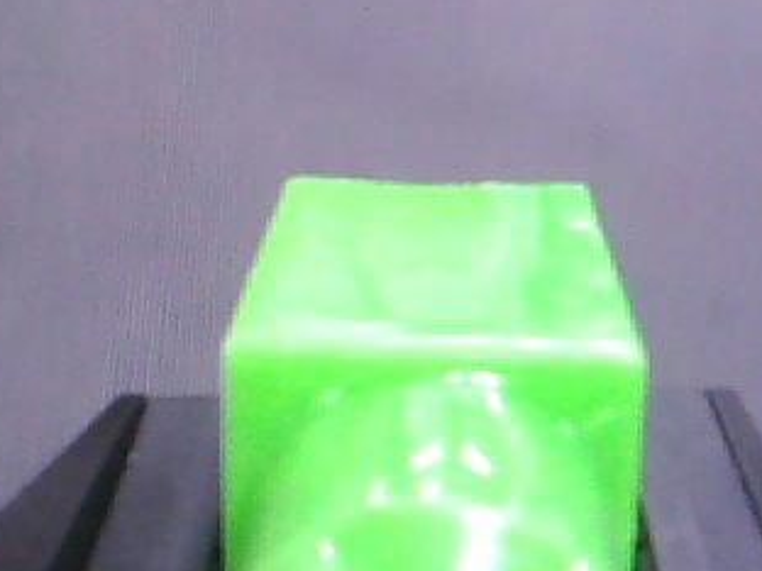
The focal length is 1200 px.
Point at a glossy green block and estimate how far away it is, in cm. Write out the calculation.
Position in the image: (435, 355)
Edge pixels: (224, 472), (637, 476)
Apparent span = √((637 - 224)² + (476 - 472)²) = 413 px
Real span ≈ 3.3 cm
Depth = focal length · real span / apparent span = 1200 · 3.3 / 413 = 9.6 cm
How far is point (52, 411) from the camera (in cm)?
41.0
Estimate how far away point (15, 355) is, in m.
0.427
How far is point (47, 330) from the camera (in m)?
0.440
